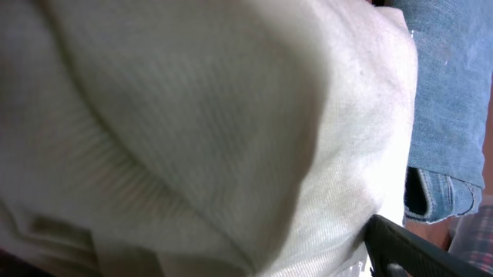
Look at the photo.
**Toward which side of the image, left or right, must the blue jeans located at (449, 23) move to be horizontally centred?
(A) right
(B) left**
(B) left

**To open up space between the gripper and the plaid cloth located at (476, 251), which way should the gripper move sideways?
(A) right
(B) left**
(B) left

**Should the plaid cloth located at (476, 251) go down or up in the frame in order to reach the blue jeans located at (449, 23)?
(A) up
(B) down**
(A) up

